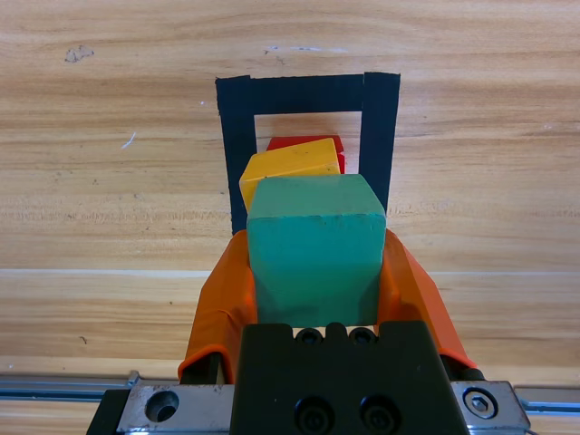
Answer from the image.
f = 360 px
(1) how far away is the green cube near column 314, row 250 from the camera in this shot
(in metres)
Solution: About 0.110 m.
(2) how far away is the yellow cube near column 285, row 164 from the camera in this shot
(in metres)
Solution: About 0.161 m.
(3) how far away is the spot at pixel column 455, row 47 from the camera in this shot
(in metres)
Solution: About 0.187 m.
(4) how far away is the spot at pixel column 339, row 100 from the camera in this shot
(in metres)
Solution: About 0.202 m.
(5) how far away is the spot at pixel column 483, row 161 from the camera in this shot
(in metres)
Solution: About 0.213 m.
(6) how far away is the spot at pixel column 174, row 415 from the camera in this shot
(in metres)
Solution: About 0.072 m.
